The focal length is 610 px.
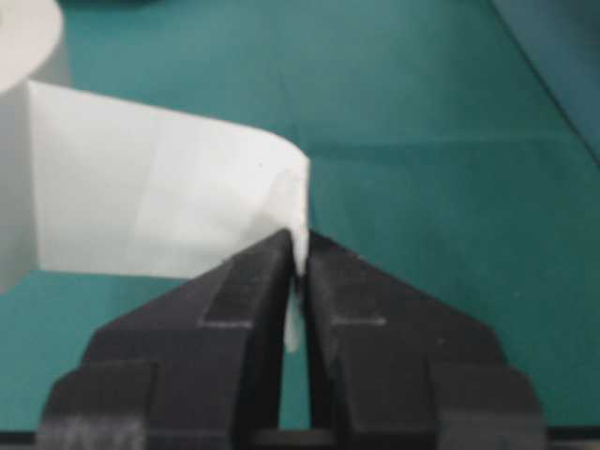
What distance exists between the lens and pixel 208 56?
0.47m

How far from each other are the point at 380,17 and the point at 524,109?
0.507 ft

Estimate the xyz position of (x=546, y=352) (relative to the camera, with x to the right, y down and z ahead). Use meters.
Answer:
(0.130, 0.062, 0.317)

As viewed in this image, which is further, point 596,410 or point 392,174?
point 392,174

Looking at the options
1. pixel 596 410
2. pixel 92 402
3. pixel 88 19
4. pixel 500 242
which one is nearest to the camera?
pixel 92 402

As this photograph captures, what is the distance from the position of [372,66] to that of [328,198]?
6.26 inches

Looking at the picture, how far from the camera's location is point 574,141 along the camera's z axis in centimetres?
45.4

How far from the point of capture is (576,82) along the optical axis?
0.45 meters

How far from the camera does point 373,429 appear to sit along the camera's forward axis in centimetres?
6.2

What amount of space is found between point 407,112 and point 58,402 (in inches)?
16.38

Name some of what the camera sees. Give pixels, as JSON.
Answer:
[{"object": "loose strip", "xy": [170, 201]}]

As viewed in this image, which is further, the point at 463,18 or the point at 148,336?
the point at 463,18

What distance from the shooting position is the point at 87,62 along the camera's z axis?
44.0 centimetres

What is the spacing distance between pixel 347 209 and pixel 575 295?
0.459ft

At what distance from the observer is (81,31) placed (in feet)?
1.52

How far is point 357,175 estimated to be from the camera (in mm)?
398

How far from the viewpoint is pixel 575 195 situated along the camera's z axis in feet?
1.35

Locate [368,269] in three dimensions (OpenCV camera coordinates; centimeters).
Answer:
(1.3, 0.6, 10.9)
